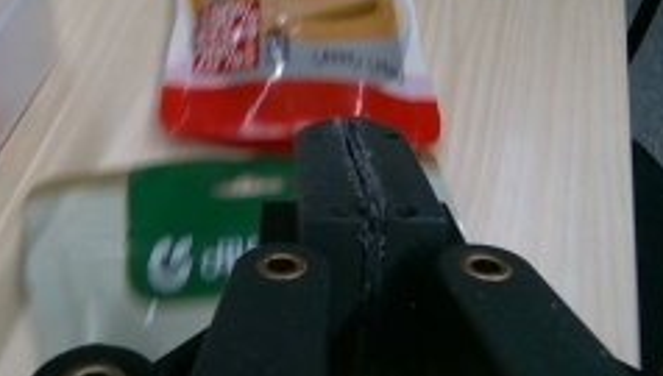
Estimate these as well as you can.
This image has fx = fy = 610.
What distance is the spot at pixel (617,229) from the camera at? Report lengths in meters. Round it. Answer in a sentence.
The camera sees the spot at pixel (617,229) at a depth of 0.21 m.

Let me check the distance from the spot at pixel (385,226) to the spot at pixel (533,115). Report lengths in meters. Round it. Answer in a sentence.
The estimated distance from the spot at pixel (533,115) to the spot at pixel (385,226) is 0.16 m.

In this picture, how far from the camera is the spot at pixel (452,318)? Report lengths in meters. Round it. Answer in a sentence.
Relative to the camera, the spot at pixel (452,318) sits at a depth of 0.07 m.

Can you tell me which is farther away, the spot at pixel (527,327) or the spot at pixel (118,84)? Answer in a sentence.
Between the spot at pixel (527,327) and the spot at pixel (118,84), the object deeper in the scene is the spot at pixel (118,84).

Distance of the spot at pixel (617,229) relative to the spot at pixel (118,84)? Report lengths in meters. Round it. Answer in a sentence.
The 3D distance between the spot at pixel (118,84) and the spot at pixel (617,229) comes to 0.17 m.

Would the spot at pixel (533,115) be farther from the viewpoint than the spot at pixel (385,226)?
Yes.

